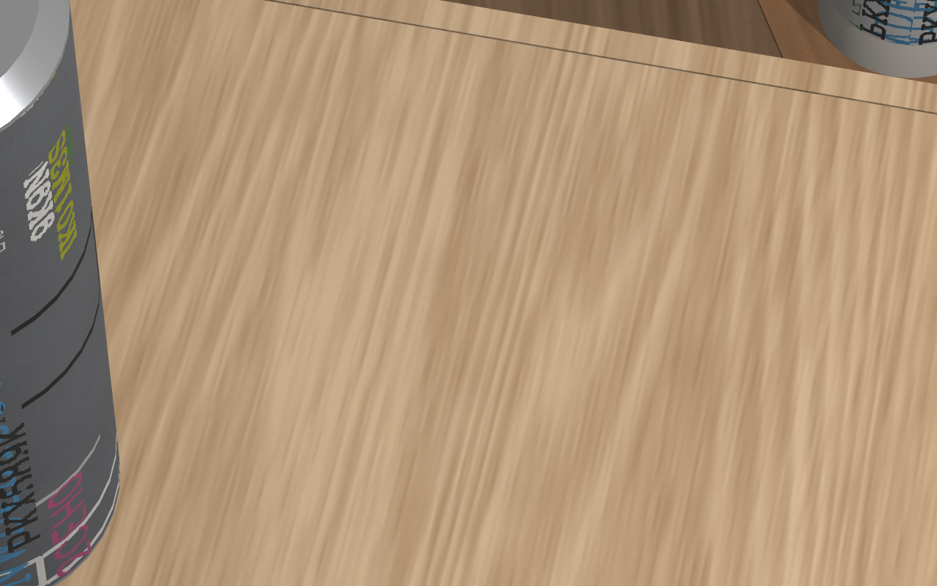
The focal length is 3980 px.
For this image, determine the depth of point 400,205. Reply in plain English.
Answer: In this image, the depth of point 400,205 is roughly 0.718 m.
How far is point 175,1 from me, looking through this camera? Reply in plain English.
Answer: The depth of point 175,1 is 0.745 m.
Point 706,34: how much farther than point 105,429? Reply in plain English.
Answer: The depth gap between point 105,429 and the farther point 706,34 is 0.479 m.
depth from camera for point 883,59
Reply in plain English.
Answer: The depth of point 883,59 is 1.121 m.
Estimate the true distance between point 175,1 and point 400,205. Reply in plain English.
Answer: The Euclidean distance from point 175,1 to point 400,205 measures 0.063 m.
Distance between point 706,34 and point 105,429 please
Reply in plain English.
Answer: As the crow flies, point 706,34 to point 105,429 is 0.505 m.
